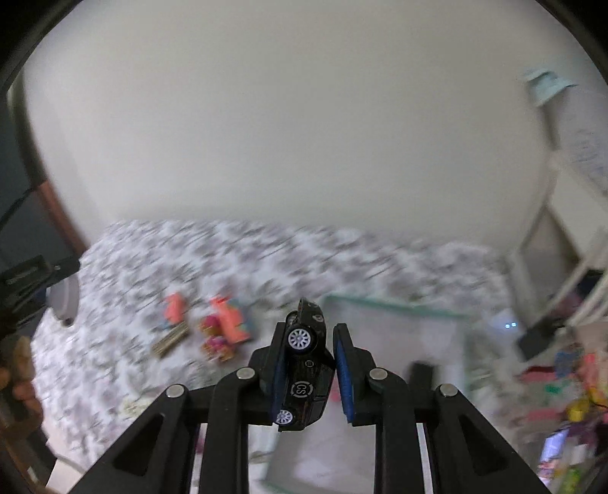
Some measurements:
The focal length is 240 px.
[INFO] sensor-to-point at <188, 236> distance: 0.567 m.
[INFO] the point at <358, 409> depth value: 0.062 m.
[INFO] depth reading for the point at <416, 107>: 0.332 m.
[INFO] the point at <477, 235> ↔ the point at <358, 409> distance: 0.543 m.
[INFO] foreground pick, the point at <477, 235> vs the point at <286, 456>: The point at <286, 456>.
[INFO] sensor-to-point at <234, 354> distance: 0.316 m.
